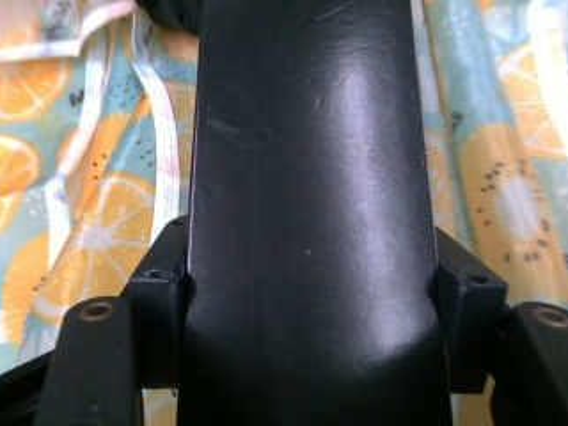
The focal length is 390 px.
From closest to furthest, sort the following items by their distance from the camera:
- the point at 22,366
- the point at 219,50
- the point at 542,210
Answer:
1. the point at 22,366
2. the point at 219,50
3. the point at 542,210

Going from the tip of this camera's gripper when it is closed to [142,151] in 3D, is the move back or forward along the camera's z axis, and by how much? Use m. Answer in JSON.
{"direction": "forward", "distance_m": 0.026}

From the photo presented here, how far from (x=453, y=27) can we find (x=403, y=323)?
10.7 centimetres

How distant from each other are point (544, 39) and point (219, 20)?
0.11 meters

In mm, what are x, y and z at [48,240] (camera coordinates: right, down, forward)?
(-88, 10, 139)

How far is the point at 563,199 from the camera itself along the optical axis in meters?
0.11

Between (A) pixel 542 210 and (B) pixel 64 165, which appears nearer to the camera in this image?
(A) pixel 542 210

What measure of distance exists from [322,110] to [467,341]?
2.13 inches

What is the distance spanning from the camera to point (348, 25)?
0.293 feet

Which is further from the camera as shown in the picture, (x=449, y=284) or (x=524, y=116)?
(x=524, y=116)

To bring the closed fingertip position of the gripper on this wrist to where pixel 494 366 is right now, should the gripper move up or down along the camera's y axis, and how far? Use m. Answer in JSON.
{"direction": "down", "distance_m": 0.022}

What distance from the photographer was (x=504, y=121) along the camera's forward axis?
11.7 centimetres

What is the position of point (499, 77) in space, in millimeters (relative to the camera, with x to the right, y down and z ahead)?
(70, -45, 130)

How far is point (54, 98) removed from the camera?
0.16m

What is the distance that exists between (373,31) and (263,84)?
0.03 m

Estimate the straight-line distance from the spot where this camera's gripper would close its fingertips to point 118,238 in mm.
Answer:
61

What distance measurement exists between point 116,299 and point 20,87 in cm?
13.8

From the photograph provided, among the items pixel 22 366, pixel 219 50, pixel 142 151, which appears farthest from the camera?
pixel 142 151

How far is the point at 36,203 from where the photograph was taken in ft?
0.47

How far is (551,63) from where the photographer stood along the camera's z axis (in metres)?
0.13

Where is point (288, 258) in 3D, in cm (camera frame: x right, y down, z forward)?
(0.1, 0.9, 7.6)

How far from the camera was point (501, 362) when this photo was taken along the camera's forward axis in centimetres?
7.1

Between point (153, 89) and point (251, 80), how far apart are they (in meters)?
0.08

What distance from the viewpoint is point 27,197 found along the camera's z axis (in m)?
0.14

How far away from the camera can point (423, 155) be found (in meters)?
0.08

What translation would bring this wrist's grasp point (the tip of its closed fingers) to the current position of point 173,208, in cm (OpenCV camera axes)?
(-3.9, -0.8, 1.6)
